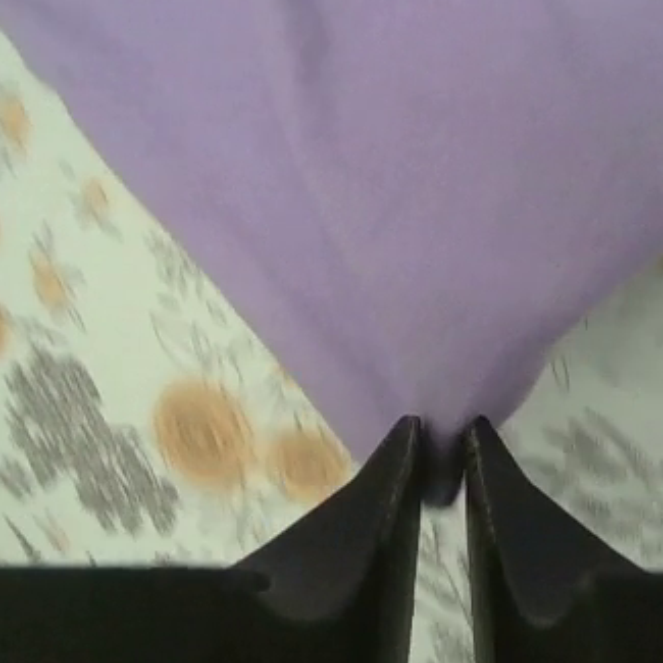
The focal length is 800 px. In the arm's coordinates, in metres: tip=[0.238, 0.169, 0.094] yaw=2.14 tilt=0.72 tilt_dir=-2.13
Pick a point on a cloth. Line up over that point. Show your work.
Cloth: pixel (423, 82)
Going straight down, the gripper lands at: (453, 424)
Gap right in the image ≈ -0.035 m
Gap up in the image ≈ 0.069 m
Image right, in the arm's axes = (cos(yaw), sin(yaw)) = (cos(2.14), sin(2.14)) = (-0.539, 0.842)
Image up, in the arm's axes = (-sin(yaw), cos(yaw)) = (-0.842, -0.539)
Move = gap right · image right + gap up · image up = -0.035 · (-0.539, 0.842) + 0.069 · (-0.842, -0.539) = (-0.039, -0.067) m
Target = tip + move = (0.238, 0.169) + (-0.039, -0.067) = (0.199, 0.102) m
Length of the move = √((-0.039)² + (-0.067)²) = 0.078 m
Lined up already (within 0.02 m)? 0.078 ≥ 0.02, so no
